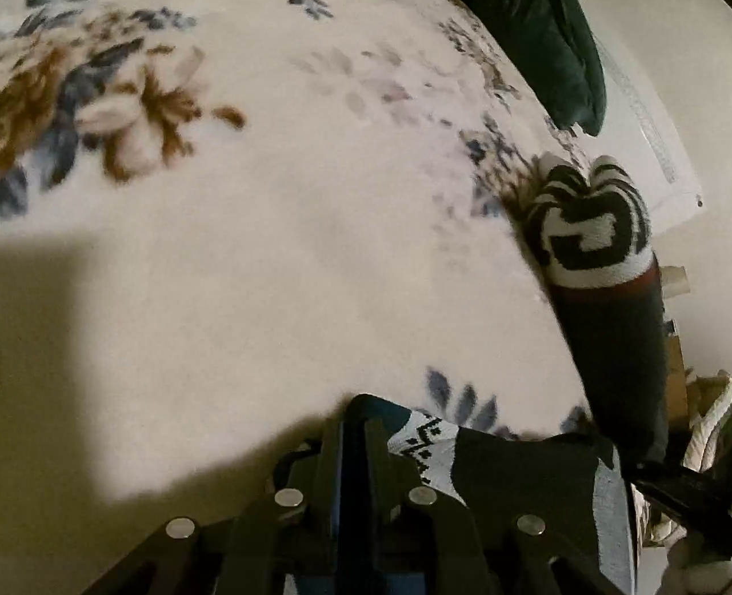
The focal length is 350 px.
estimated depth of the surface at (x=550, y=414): 20.2 cm
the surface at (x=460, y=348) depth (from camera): 15.9 cm
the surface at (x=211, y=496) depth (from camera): 7.8 cm
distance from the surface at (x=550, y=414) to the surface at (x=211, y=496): 20.8 cm
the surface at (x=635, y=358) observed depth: 21.8 cm
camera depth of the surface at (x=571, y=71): 63.8 cm
